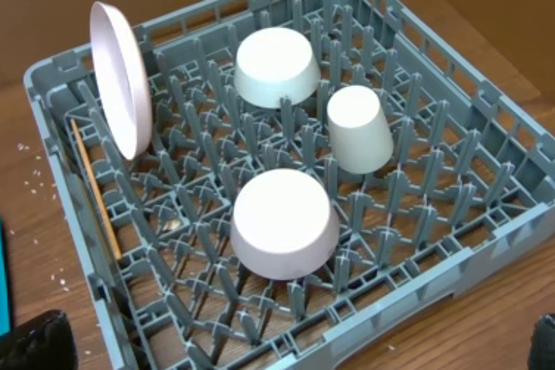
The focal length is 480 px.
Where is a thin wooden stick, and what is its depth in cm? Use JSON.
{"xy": [106, 223], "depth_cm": 56.1}
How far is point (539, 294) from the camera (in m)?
0.52
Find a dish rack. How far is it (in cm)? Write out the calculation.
Pixel: (227, 341)
Edges: (83, 266), (517, 106)
Size in the image = √((517 − 83)² + (266 − 106)²) = 463 px
Physical size ≈ 48.6 cm
Distance = focal length × physical size / size in the image = 480 × 48.6 / 463 = 50.4 cm
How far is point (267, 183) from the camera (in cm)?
50.3
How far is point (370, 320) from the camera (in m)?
0.42
